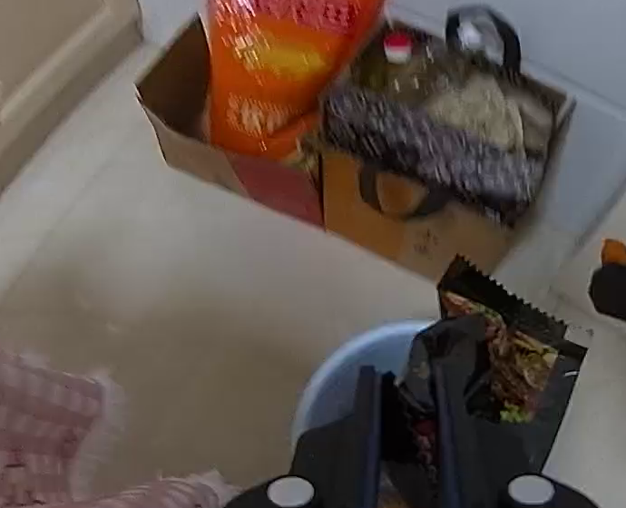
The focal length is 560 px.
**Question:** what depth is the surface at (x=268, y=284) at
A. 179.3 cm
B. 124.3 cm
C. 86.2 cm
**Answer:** C.

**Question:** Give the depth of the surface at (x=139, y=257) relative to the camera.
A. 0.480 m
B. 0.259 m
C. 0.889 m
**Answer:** C.

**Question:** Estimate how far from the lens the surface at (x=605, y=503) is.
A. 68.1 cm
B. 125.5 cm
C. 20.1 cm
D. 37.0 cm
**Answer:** A.

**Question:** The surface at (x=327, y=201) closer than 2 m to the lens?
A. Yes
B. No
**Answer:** A.

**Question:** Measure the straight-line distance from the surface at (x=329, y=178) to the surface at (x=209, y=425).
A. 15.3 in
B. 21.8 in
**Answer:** A.

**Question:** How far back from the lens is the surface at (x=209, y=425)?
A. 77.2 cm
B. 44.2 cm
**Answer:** A.

